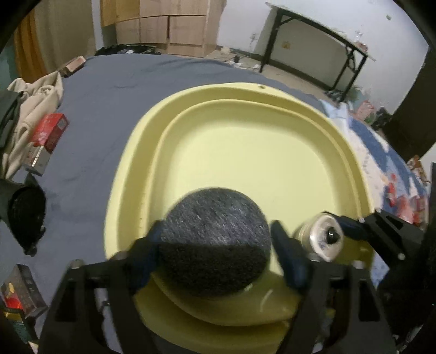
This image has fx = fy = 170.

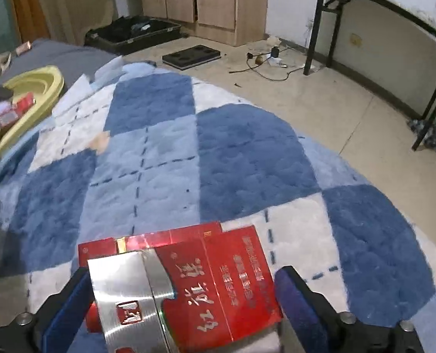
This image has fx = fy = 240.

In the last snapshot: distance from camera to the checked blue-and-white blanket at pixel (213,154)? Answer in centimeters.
20.9 centimeters.
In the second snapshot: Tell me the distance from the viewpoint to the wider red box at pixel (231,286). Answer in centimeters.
10.6 centimeters.
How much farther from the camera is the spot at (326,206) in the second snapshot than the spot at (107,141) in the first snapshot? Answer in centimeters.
3.4 centimeters.
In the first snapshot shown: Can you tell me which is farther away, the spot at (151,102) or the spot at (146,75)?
The spot at (146,75).
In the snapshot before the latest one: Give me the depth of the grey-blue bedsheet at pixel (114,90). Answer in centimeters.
18.5 centimeters.
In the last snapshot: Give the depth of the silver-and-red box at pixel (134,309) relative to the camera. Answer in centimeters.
9.1 centimeters.
